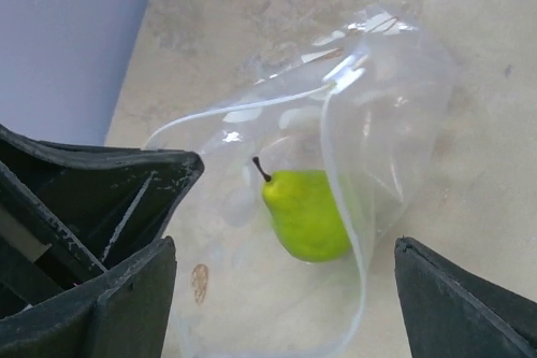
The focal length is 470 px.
| measured fingertip distance to the bag at column 277, row 299 | 12.1 in. |
